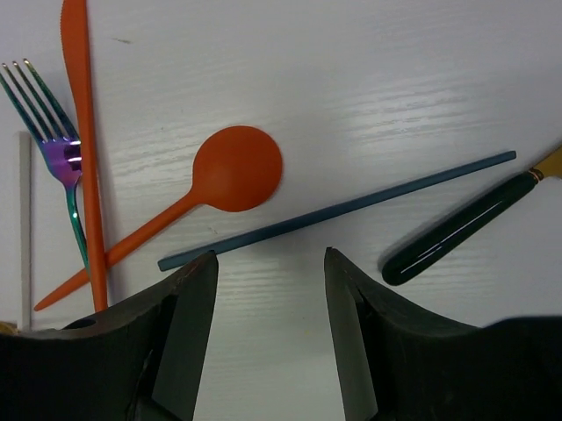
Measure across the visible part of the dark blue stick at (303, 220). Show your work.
Real size ≈ 18.9 cm
Edges: (159, 266), (515, 155)
Apparent size = √((515 - 159)² + (266 - 155)²) = 373 px
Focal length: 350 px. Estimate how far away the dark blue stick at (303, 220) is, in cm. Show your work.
Distance from the camera = focal length × real size / apparent size = 350 × 18.9 / 373 = 17.7 cm
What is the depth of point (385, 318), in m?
0.074
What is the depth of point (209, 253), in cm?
13.7
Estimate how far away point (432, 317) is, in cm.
7.7
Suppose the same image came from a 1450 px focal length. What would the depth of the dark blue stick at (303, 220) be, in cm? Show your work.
Distance from the camera = focal length × real size / apparent size = 1450 × 18.9 / 373 = 73.5 cm
